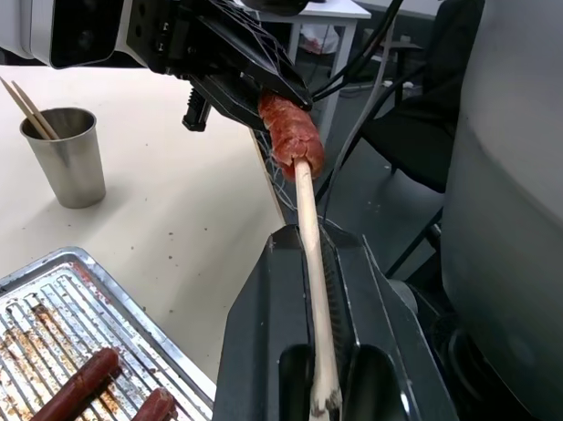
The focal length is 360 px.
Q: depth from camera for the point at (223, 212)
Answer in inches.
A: Its depth is about 14.9 in.
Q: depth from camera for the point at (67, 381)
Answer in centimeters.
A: Its depth is about 21.4 cm.
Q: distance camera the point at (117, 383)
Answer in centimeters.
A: Approximately 23.0 cm.
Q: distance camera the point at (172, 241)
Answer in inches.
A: 13.3 in or so.
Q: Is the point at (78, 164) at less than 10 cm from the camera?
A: no
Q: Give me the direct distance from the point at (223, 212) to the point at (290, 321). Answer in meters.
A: Approximately 0.324 m.
